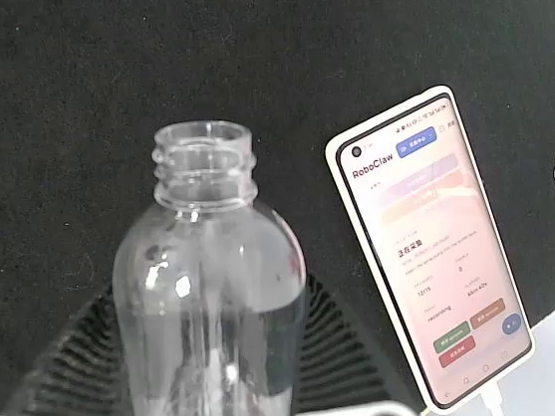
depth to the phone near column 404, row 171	21.9 centimetres
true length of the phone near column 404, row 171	15.4 centimetres
